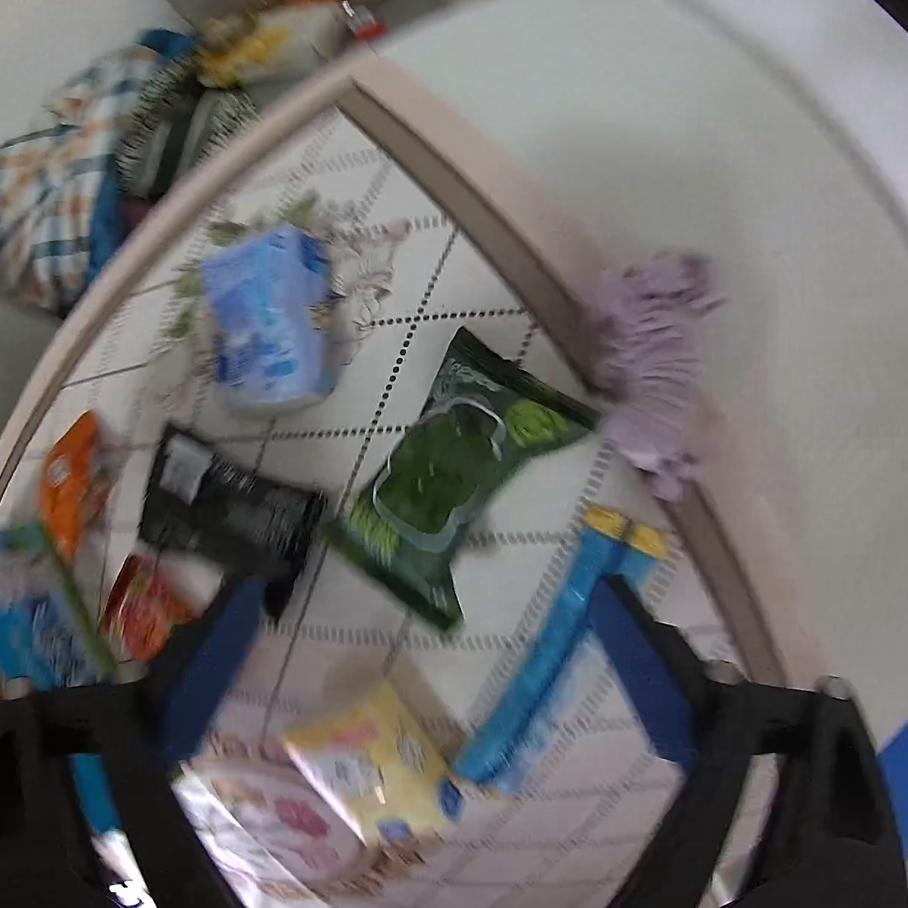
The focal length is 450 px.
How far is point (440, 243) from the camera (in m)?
0.22
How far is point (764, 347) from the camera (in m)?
0.18
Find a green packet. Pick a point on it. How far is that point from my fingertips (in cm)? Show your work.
Where the fingertips would meet: pixel (428, 577), depth ≈ 12.9 cm
Green packet: pixel (486, 418), depth ≈ 17.9 cm
Ahead = object depth − fingertip depth = 17.9 − 12.9 = 5.0 cm
Right of the fingertips ≈ 2.4 cm
Down from the fingertips ≈ -5.1 cm
Distance = √(ahead² + right² + down²) = √(5.0² + 2.4² + (-5.1)²) = 7.5 cm
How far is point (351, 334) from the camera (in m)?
0.23
